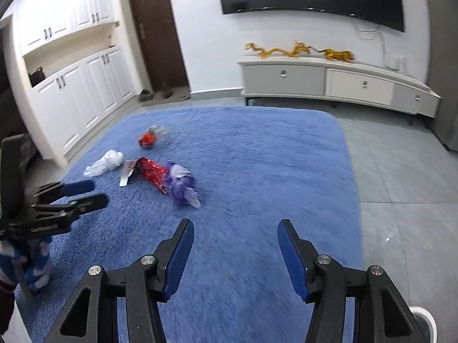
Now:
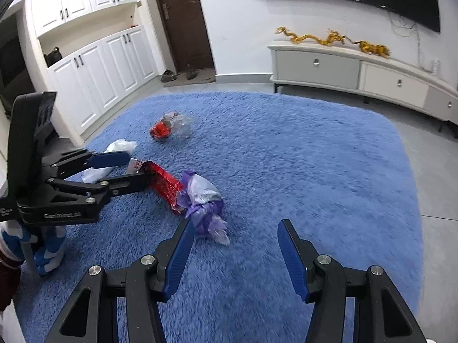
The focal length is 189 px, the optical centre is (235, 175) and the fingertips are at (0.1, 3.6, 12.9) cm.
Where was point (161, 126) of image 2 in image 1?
[148, 135]
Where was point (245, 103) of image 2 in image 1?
[213, 114]
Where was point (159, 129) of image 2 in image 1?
[146, 137]
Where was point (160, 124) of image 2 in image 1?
[147, 134]
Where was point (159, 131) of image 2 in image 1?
[147, 139]
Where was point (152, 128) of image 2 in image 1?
[141, 138]
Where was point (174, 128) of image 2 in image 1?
[158, 137]
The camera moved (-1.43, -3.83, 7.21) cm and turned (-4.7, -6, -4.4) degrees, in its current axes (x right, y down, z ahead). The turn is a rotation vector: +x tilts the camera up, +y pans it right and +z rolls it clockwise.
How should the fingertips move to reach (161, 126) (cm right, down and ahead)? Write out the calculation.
Match in image 1: (148, 135)
Lens distortion: too large to triangulate
Estimated depth ~ 22.9 cm
Right of the camera ~ -9.8 cm
Down from the camera ~ -6.5 cm
Offset = (right, down, depth) - fingertips = (-9.8, -6.5, 22.9) - (0.1, 3.6, 12.9) = (-9.9, -10.1, 10.0) cm
Between the fingers? no
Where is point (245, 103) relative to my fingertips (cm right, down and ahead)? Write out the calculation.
Match in image 1: (213, 114)
Lens distortion: small
With the camera's turn undone = (213, 114) rotated by (4.7, 6, 4.4) degrees = (238, 96)
Shift in x = 238 - 245 = -7 px, too small to triangulate
Estimated depth ~ 29.4 cm
Right of the camera ~ 1.6 cm
Down from the camera ~ -11.9 cm
Offset = (right, down, depth) - fingertips = (1.6, -11.9, 29.4) - (0.1, 3.6, 12.9) = (1.5, -15.5, 16.5) cm
Between the fingers? no
